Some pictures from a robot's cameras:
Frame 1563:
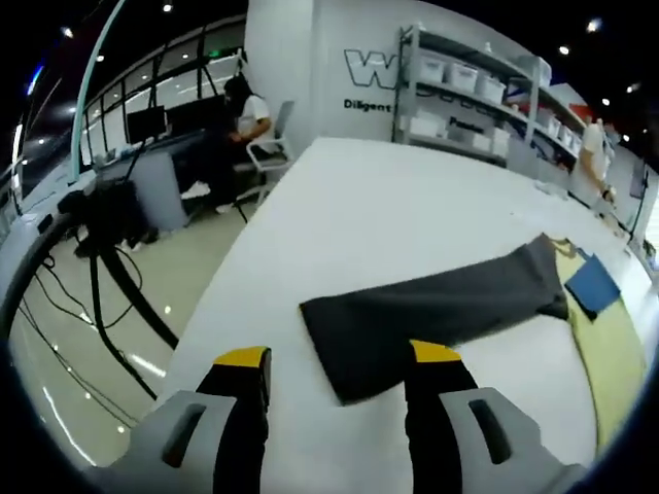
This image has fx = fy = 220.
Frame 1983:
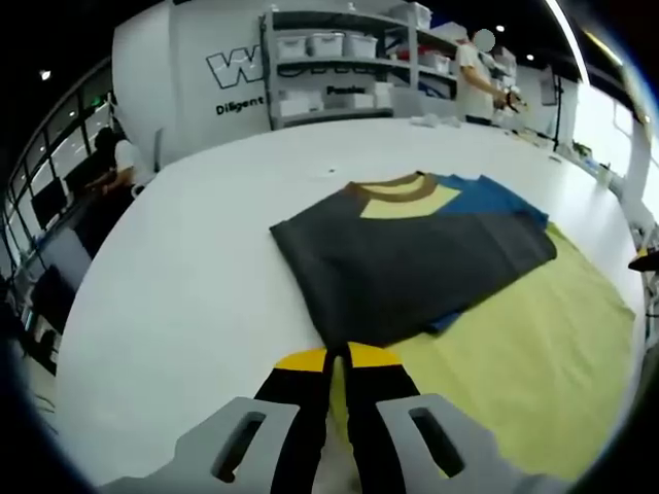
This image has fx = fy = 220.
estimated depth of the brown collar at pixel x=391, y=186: 11 in
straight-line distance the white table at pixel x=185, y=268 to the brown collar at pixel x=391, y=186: 11 in
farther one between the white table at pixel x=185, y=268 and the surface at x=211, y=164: the surface at x=211, y=164
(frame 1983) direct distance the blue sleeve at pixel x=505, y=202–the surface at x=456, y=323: 9 in
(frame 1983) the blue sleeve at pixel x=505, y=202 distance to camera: 9 in
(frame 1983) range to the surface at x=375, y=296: 6 in
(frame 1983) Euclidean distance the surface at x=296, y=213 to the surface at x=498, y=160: 22 in
